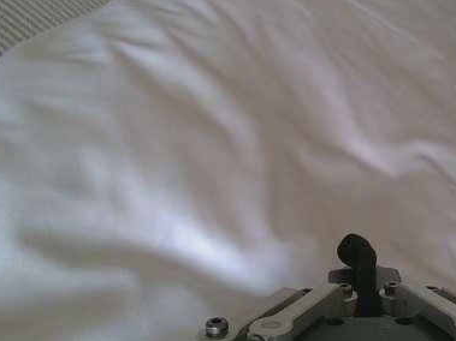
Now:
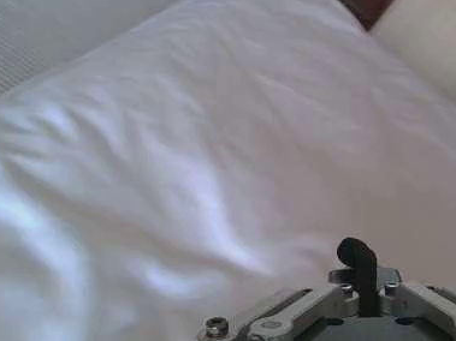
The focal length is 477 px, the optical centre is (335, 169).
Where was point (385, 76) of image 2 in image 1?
[453, 17]
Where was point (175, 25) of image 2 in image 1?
out of view
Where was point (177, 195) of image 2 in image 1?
[302, 92]
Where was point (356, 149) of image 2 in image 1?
[441, 78]
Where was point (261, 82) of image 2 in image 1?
[349, 5]
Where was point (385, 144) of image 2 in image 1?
out of view
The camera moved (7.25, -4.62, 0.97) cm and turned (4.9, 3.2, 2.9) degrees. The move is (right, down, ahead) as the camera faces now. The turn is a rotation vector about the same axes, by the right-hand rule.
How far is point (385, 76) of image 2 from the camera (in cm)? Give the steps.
Same point in image 1: (453, 17)
Lens distortion: small
Corrected for the turn = (453, 17) rotated by (-4.9, -3.2, -2.9) degrees = (416, 57)
Parallax in x = 416 − 385 = 31 px
Pixels from centre = 416 − 335 = 81 px
Depth = (focal length × move right − pixels from centre × move ahead) / parallax = (477 × 7.25 − 81 × 0.97) / 31 = (3458.25 − 78.57) / 31 = 3379.68 / 31 = 109.0 cm
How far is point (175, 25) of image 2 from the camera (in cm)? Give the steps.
Same point in image 1: out of view, so can't triangulate
Depth by eye ≈ 61.6 cm
